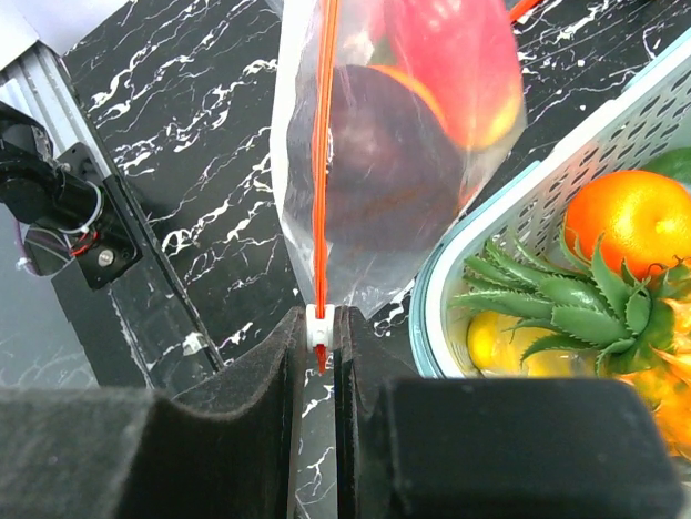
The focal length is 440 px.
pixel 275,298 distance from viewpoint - 42.2 cm
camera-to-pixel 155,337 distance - 44.6 cm
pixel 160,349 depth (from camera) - 44.1 cm
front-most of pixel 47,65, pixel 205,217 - pixel 205,217
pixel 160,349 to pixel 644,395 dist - 40.8 cm
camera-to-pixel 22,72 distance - 63.1 cm
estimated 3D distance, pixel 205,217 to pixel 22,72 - 42.2 cm
